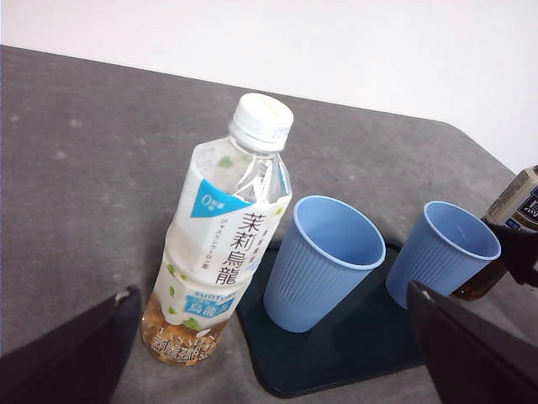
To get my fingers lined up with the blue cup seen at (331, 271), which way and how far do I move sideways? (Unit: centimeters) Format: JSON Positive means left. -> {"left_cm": -4.2}
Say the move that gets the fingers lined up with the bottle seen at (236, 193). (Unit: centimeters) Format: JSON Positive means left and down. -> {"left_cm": 2.1, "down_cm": -0.5}
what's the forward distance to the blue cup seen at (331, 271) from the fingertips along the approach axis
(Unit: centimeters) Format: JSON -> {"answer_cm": 14.9}
